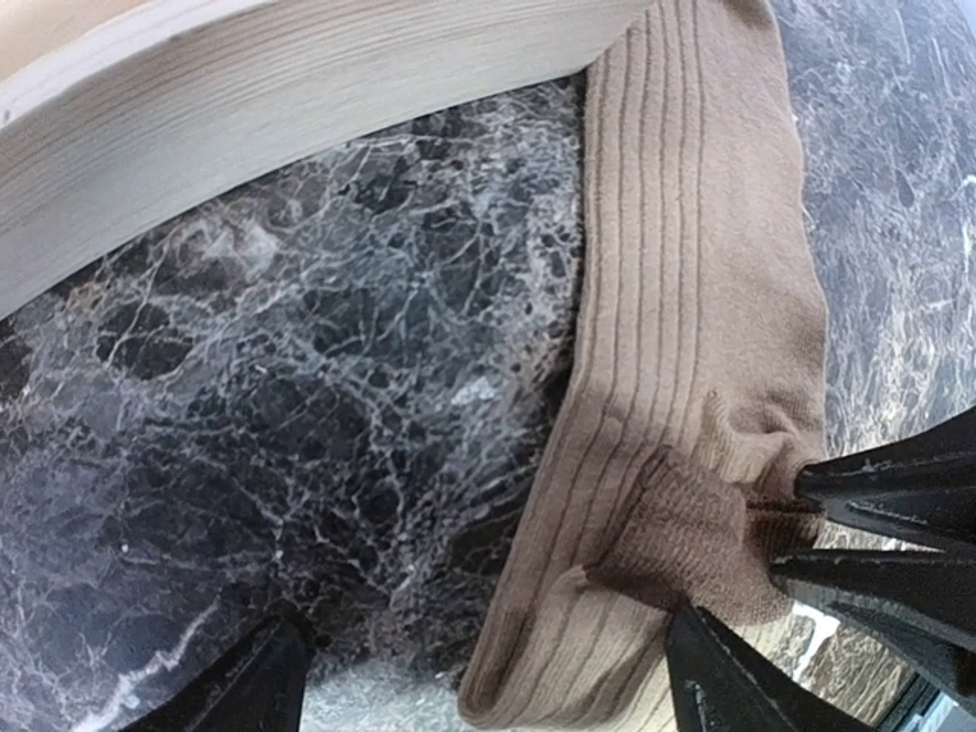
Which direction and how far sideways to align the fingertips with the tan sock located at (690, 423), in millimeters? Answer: Right by 47mm.
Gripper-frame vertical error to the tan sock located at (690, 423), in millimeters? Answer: Up by 29mm.
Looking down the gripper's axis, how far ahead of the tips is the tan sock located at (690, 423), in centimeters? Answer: 3.6cm.
